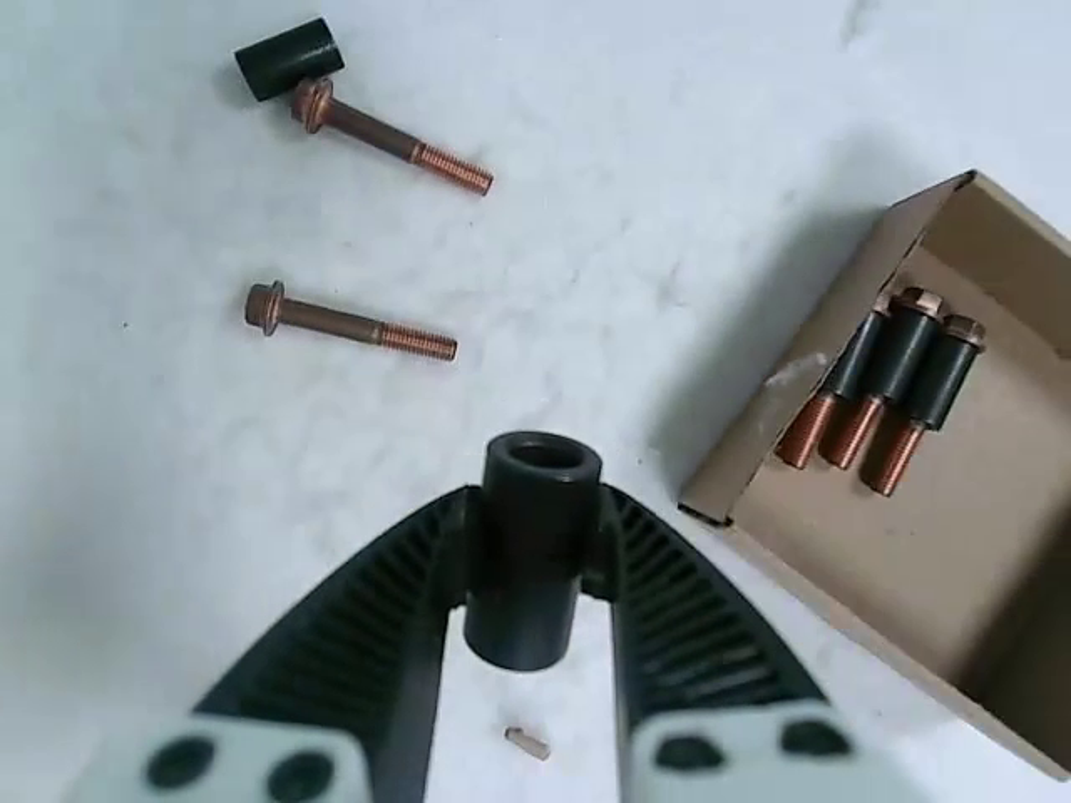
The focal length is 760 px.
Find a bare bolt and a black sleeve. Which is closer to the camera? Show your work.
Bare bolt: pixel (348, 322), depth ≈ 26.5 cm
Black sleeve: pixel (532, 569), depth ≈ 12.4 cm
Comparison: 12.4 < 26.5
Closer: black sleeve
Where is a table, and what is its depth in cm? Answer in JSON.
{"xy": [151, 504], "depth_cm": 26.7}
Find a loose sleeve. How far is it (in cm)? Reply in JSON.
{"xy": [288, 62], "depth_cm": 25.6}
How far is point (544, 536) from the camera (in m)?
0.122
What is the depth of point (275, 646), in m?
0.094
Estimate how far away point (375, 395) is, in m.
0.276
